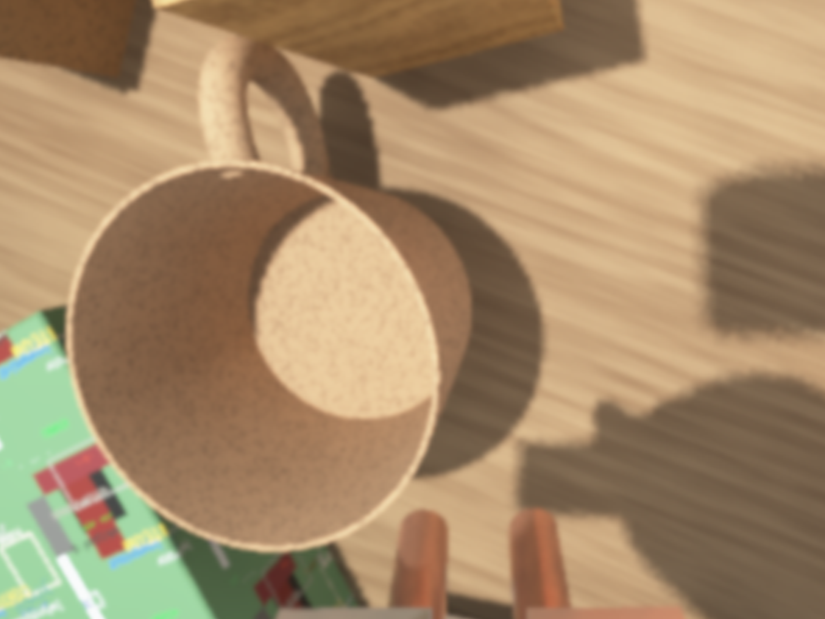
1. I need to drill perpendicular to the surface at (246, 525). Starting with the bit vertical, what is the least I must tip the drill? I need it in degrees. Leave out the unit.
85
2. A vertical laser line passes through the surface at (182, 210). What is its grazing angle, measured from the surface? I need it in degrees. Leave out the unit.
6
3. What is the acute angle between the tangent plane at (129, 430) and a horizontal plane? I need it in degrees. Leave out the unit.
85
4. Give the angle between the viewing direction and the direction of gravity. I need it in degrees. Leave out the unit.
19
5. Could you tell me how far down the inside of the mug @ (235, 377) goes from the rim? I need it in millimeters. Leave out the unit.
69
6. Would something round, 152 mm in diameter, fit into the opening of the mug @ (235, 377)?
nope
